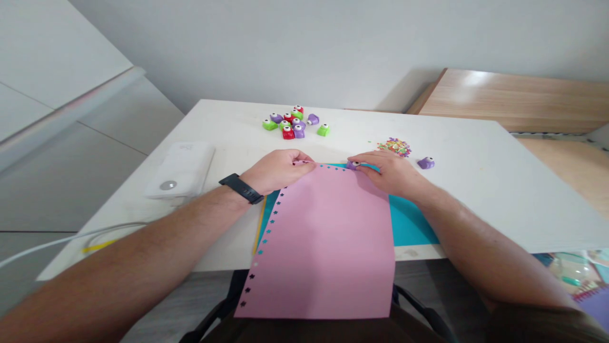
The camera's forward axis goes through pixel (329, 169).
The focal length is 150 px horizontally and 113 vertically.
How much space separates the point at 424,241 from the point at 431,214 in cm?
8.5

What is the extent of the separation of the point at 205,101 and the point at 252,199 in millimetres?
443

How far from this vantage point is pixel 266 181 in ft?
0.65

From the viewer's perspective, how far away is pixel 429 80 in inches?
28.29

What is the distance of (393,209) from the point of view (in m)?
0.29

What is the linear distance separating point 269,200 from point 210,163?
0.16 metres

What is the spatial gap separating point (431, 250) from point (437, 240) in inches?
0.95

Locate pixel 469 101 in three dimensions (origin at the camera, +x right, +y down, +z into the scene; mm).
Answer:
(779, -503, 827)

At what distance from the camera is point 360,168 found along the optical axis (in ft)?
0.99

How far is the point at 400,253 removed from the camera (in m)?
0.24

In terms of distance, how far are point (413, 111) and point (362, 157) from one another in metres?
0.83

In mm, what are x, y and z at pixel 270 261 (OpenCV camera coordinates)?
(-87, 177, 214)

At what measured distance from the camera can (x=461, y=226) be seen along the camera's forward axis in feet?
0.67

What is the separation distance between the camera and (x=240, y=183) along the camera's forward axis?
18.3cm

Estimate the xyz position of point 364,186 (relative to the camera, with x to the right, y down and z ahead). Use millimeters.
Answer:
(72, 48, 312)

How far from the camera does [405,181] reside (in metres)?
0.23

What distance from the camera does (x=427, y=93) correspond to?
0.77m
